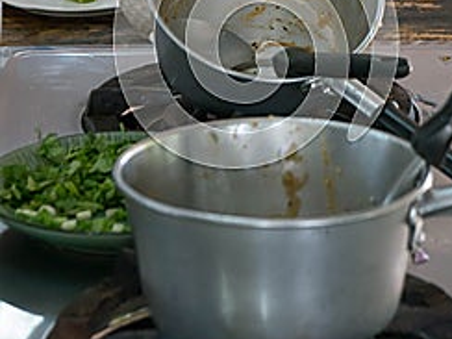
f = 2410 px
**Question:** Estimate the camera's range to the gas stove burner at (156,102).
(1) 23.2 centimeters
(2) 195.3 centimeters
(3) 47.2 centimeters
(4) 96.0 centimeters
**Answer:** (2) 195.3 centimeters

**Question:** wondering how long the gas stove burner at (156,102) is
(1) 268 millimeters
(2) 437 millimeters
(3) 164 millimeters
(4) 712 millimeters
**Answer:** (1) 268 millimeters

